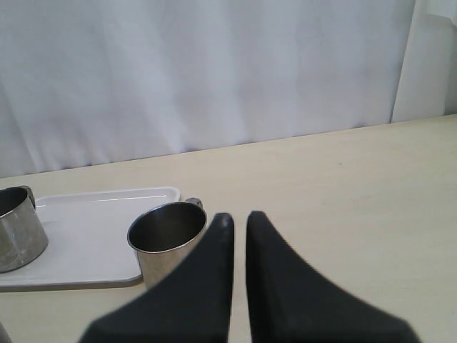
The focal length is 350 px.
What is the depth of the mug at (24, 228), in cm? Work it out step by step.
Real span ≈ 10.5 cm
Edges: (24, 186), (24, 265)
Span in the image = 265 - 186 = 79 px
Distance from the camera = focal length · real span / span in the image = 350 · 10.5 / 79 = 46.5 cm
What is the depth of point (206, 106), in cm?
68.9
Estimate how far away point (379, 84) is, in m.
0.68
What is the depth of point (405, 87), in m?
0.69
